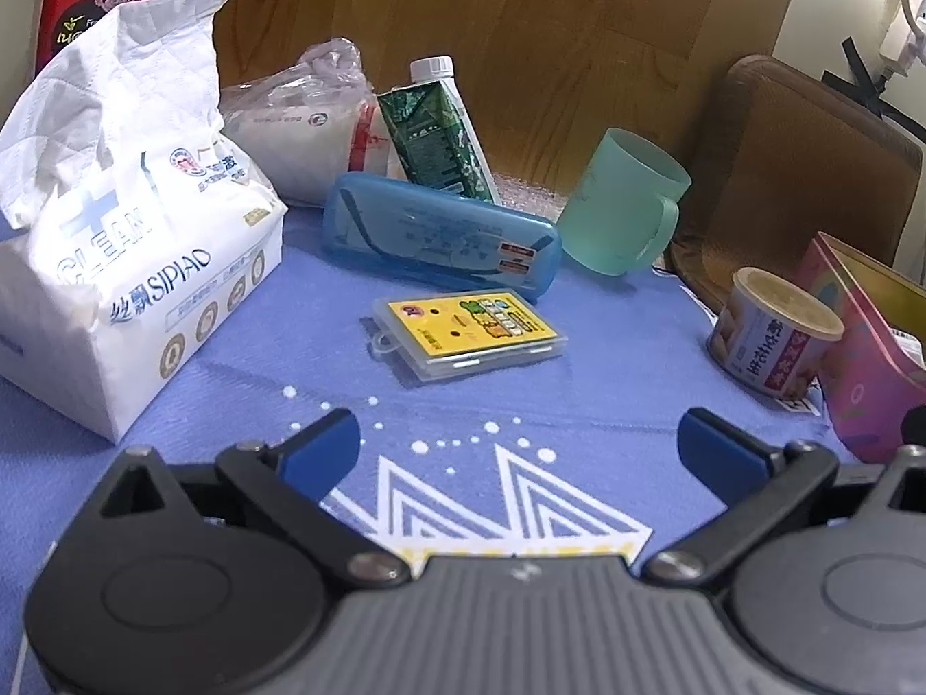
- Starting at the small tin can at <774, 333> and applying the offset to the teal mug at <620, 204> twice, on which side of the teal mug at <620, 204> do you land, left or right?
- Left.
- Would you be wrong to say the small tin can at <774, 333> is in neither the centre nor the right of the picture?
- Yes.
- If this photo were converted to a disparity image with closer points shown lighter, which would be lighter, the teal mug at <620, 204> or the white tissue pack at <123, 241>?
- The white tissue pack.
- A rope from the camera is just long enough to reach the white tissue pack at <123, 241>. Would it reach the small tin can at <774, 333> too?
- No.
